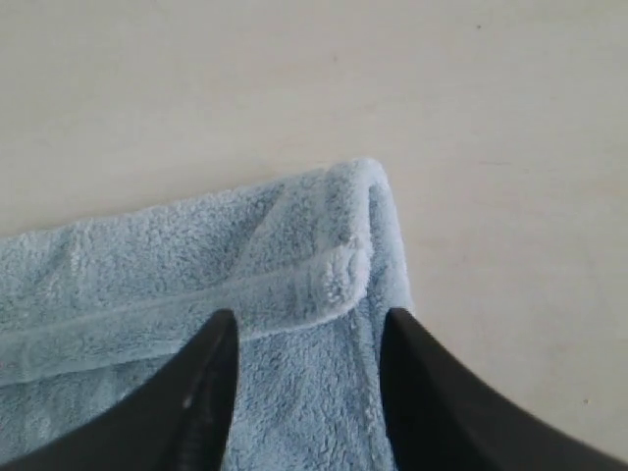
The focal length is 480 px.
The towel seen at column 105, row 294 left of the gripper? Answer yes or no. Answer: Yes
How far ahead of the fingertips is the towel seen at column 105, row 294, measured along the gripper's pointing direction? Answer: 7.3 centimeters or so.
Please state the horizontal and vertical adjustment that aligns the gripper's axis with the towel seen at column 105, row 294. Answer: The gripper should go 8.3 centimeters left and 2.8 centimeters down.
